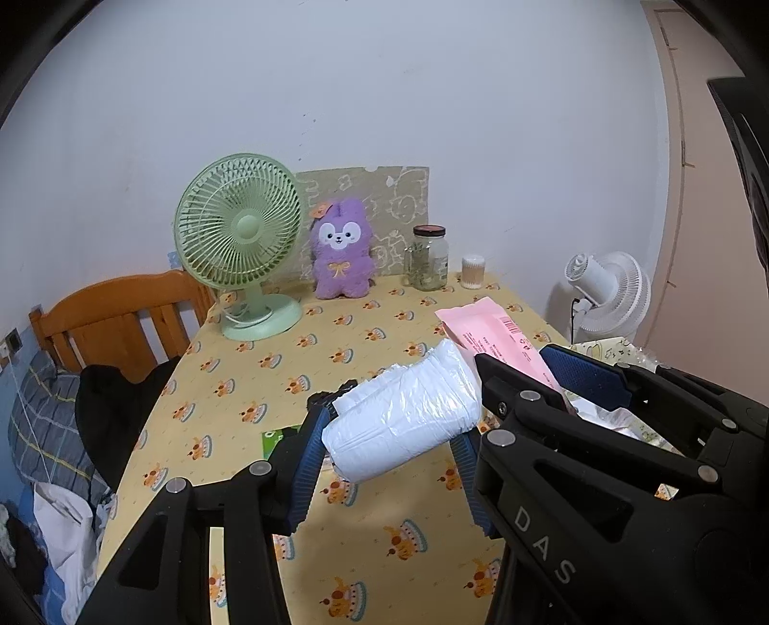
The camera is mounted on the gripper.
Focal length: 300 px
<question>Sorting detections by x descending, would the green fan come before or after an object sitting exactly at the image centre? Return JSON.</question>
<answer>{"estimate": "after"}</answer>
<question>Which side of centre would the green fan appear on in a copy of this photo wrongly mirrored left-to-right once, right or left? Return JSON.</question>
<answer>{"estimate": "right"}</answer>
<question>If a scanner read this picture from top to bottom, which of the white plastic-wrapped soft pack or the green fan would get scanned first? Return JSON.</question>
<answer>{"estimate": "the green fan"}</answer>
